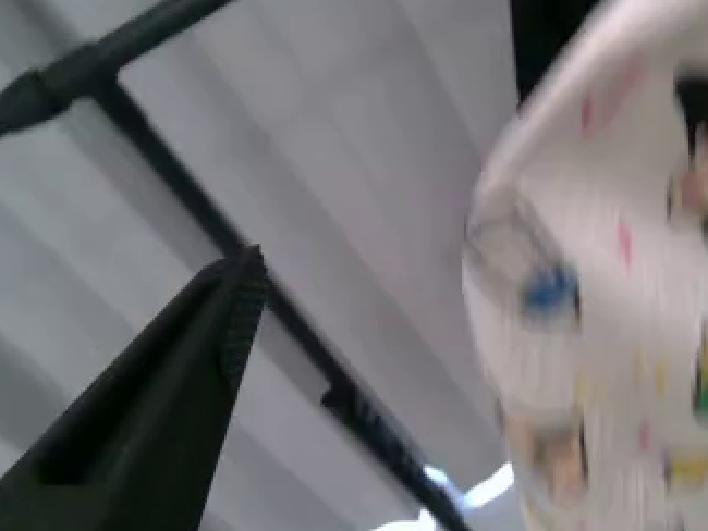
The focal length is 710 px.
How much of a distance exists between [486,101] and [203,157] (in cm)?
37.5

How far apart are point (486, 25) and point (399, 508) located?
2.949 ft

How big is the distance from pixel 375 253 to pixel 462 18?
34.3cm

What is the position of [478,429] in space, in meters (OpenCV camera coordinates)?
(0.220, 0.290, 1.217)

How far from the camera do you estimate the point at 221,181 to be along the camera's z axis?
95.5 cm

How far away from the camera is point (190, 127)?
3.005ft

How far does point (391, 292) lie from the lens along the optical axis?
1.066m

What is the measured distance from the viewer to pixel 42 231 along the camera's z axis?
3.150ft

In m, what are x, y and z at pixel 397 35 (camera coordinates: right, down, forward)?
(0.058, -0.284, 0.888)

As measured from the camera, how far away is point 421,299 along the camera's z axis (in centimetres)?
107.7

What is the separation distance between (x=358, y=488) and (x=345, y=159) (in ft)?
2.109

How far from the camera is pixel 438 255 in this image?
104.7 cm

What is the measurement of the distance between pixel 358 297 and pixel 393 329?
0.083 m

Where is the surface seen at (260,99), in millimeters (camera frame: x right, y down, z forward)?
(-109, -203, 903)

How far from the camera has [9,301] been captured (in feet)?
3.265

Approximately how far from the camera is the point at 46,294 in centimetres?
100.2

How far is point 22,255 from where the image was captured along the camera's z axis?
97.1 cm

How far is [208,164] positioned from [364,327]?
13.22 inches
